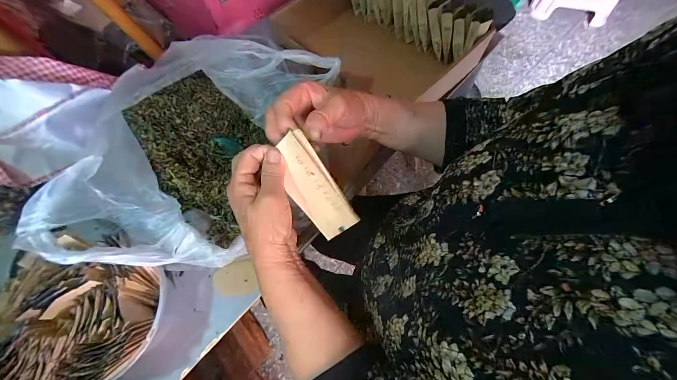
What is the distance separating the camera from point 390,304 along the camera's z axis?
0.819 feet

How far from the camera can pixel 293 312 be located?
0.834 feet

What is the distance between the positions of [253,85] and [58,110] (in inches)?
11.85

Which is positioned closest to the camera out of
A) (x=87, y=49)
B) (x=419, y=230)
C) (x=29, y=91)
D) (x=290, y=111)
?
(x=419, y=230)

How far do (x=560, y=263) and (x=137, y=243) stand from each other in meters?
0.40

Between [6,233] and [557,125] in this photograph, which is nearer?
[557,125]

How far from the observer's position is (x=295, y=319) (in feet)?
0.83

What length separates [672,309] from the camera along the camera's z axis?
11.6 cm

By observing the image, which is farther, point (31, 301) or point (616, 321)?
point (31, 301)

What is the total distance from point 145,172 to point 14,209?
0.28 m

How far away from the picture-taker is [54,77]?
0.46 meters

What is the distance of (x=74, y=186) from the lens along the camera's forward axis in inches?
11.09

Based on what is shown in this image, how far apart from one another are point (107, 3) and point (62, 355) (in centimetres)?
70.7

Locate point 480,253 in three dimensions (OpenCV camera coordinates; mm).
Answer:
(95, 43, 192)

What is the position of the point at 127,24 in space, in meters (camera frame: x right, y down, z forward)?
(-0.486, -0.381, 0.659)

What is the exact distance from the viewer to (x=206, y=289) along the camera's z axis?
0.41 metres

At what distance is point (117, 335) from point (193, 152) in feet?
0.80

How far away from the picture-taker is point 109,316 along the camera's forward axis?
0.978 feet

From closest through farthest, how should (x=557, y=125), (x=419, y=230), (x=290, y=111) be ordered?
1. (x=557, y=125)
2. (x=419, y=230)
3. (x=290, y=111)

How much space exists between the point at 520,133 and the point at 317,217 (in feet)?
0.64

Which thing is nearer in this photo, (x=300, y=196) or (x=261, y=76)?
(x=300, y=196)

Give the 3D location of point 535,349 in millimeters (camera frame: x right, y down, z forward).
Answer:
(97, 79, 141)

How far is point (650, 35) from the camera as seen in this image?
20.6 cm
